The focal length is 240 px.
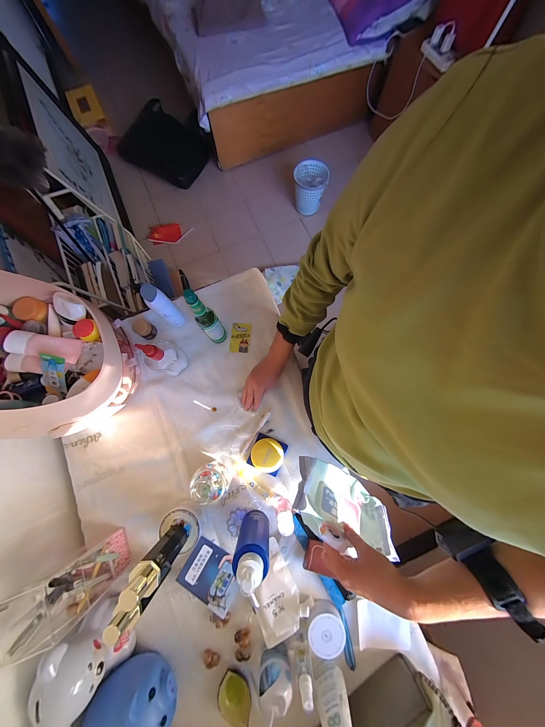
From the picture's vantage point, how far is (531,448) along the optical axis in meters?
0.164

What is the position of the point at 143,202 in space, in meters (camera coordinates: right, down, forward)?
(-0.859, -1.075, 1.607)

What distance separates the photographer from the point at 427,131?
0.561 ft

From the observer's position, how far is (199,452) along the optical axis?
1.986 feet

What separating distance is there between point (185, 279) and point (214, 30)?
4.435ft

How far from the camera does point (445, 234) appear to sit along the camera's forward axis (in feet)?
0.579

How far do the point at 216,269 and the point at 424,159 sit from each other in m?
1.579

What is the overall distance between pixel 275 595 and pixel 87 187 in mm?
1933

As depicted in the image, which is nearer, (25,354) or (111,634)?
(111,634)

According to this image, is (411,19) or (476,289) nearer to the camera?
(476,289)

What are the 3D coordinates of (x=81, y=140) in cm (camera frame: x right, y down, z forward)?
(-116.4, -136.1, 146.9)

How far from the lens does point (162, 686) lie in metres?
0.457

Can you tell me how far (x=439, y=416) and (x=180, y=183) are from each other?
6.814 ft

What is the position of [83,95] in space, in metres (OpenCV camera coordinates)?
(-1.329, -1.883, 1.691)

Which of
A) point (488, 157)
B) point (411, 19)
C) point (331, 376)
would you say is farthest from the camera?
point (411, 19)

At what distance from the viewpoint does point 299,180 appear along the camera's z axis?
57.24 inches

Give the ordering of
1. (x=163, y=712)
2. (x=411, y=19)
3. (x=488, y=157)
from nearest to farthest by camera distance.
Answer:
(x=488, y=157), (x=163, y=712), (x=411, y=19)

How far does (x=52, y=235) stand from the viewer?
2.657ft

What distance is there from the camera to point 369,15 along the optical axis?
4.391 feet

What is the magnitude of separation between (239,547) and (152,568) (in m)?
0.144

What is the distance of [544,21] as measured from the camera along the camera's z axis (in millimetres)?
921

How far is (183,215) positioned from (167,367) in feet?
4.806
